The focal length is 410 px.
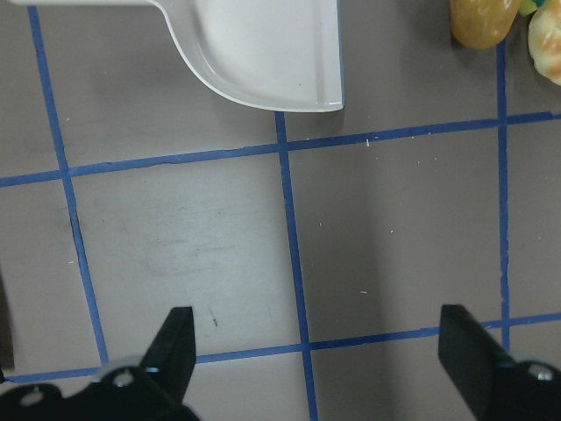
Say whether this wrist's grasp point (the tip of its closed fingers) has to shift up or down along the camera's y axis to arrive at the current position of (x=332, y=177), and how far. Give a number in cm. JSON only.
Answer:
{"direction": "up", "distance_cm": 7.4}

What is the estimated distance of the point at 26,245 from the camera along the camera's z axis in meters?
0.46

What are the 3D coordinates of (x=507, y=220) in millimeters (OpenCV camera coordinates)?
(250, 13, 466)

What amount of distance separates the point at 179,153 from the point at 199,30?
0.13 metres

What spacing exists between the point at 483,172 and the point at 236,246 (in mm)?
288

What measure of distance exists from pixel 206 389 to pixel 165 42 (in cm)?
40.1

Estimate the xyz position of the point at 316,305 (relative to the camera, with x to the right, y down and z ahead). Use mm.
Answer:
(33, 113, 481)

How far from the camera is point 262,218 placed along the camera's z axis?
460mm

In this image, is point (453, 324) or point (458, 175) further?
point (458, 175)

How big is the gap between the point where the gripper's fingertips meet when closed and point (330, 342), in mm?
355

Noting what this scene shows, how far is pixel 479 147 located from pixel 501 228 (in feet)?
0.32

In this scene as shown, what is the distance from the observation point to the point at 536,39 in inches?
16.11

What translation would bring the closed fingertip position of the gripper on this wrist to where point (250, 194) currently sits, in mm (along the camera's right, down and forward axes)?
(-53, -55, 295)

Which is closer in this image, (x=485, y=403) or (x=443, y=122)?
(x=485, y=403)

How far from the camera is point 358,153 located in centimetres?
44.8

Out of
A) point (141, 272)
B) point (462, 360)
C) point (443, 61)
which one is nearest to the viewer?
point (462, 360)

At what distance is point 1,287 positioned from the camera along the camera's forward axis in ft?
1.54

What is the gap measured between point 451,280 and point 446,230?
6.1 cm

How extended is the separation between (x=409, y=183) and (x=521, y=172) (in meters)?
0.12

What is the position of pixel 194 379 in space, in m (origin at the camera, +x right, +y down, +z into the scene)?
(-0.114, 0.206, 0.497)

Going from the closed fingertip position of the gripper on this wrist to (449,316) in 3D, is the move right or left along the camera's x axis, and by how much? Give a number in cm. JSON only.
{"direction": "right", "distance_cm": 4.1}

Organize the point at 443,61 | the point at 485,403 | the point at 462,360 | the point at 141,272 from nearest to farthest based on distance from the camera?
1. the point at 485,403
2. the point at 462,360
3. the point at 443,61
4. the point at 141,272

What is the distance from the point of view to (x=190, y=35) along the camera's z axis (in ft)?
1.33

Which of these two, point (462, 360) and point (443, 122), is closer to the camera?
point (462, 360)

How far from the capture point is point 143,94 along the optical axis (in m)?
0.43

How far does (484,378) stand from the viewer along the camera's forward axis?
0.362 ft

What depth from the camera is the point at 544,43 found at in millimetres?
407
